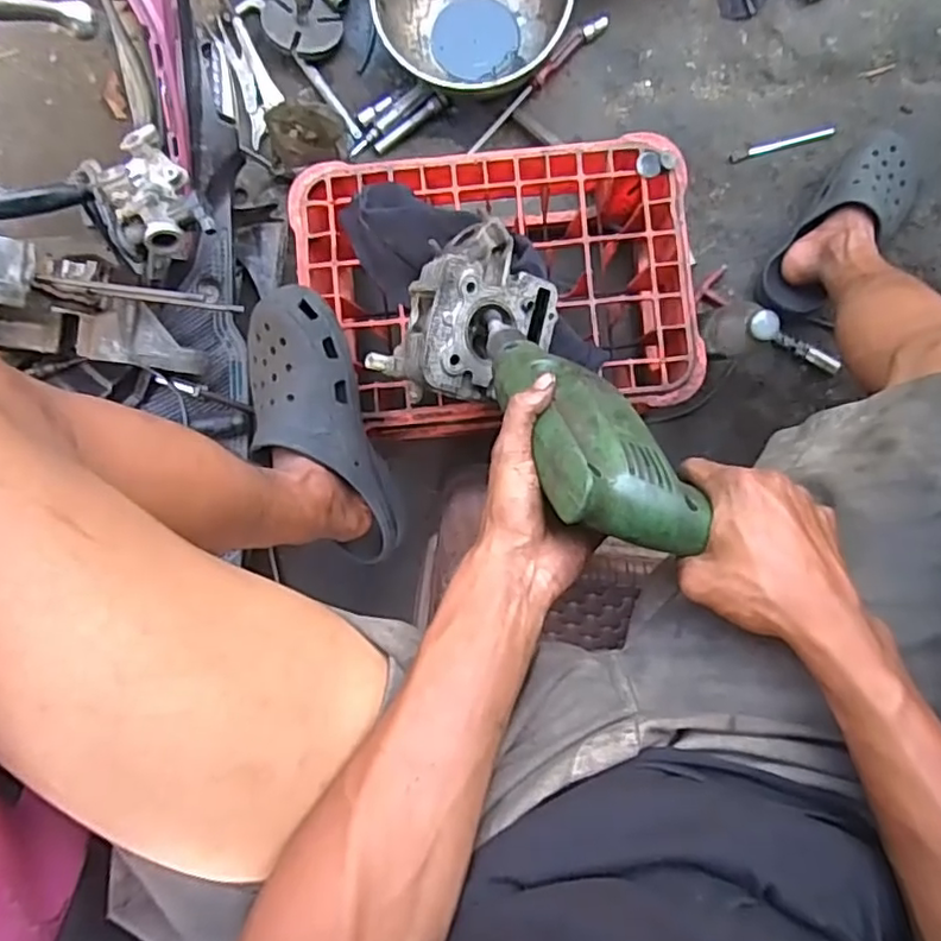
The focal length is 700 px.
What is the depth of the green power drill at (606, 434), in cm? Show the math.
Edge pixels: (493, 330), (680, 556)
Real span ~ 19.2 cm
Span in pixels = sqrt((680 - 493)**2 + (556 - 330)**2) = 293 px
Depth = focal length * real span / span in pixels = 700 * 19.2 / 293 = 45.9 cm
